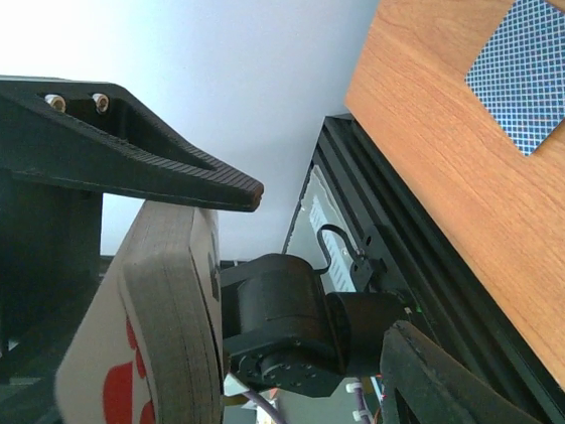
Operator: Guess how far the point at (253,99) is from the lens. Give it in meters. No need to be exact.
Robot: About 0.50 m.
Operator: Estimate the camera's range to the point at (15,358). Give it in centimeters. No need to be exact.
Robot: About 13 cm.
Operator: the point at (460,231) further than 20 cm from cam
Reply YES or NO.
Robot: YES.
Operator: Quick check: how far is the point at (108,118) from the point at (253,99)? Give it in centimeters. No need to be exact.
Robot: About 38 cm.
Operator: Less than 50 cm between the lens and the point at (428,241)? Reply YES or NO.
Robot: YES.
